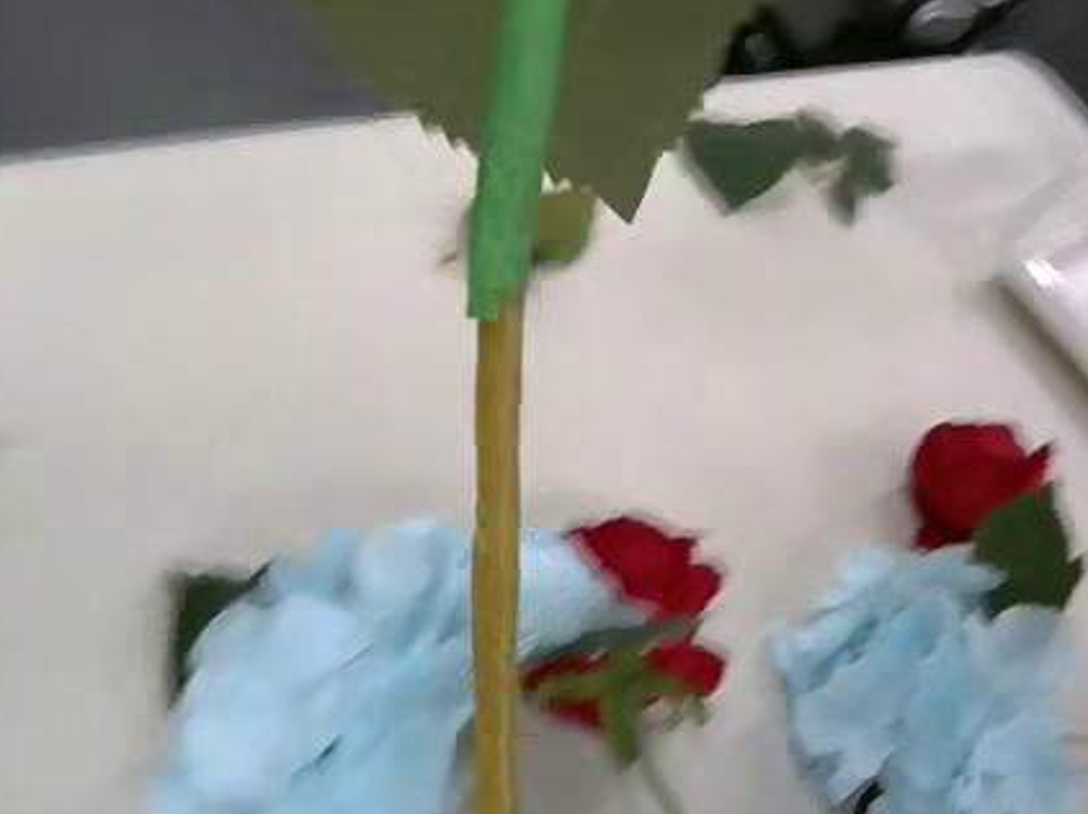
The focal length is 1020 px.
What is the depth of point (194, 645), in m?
0.365
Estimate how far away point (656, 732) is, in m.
0.442
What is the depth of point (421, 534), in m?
0.326
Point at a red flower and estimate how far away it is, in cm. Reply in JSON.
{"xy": [955, 482], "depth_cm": 56.4}
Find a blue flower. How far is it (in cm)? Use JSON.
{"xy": [955, 722], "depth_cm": 40.6}
